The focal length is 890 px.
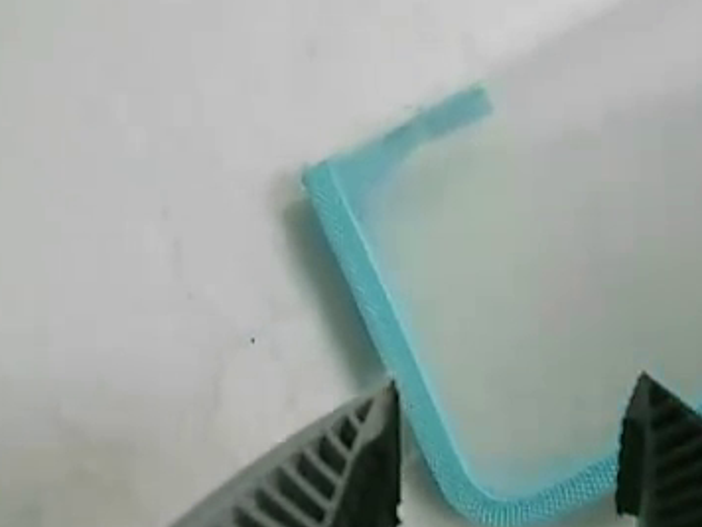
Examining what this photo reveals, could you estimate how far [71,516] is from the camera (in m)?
0.272

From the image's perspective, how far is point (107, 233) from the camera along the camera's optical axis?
0.973 feet

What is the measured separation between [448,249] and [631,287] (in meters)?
0.057

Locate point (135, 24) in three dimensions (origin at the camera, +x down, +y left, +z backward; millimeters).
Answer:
(-83, 75, -318)

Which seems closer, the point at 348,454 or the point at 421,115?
the point at 348,454

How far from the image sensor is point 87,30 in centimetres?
32.1

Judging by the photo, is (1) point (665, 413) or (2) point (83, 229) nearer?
(1) point (665, 413)

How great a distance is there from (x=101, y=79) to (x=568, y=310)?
0.579 ft

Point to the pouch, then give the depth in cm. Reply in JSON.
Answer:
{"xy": [699, 204], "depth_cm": 26.4}

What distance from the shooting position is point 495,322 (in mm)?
265

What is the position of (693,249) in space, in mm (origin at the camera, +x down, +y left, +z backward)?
(-4, -103, -260)

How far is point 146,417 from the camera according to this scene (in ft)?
0.907

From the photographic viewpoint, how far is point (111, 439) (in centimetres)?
27.7

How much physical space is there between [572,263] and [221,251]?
0.110 metres

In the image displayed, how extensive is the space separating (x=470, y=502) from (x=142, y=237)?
13.3 centimetres

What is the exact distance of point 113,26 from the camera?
320 mm

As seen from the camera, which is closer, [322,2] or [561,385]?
[561,385]

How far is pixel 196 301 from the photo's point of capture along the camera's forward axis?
0.284 meters
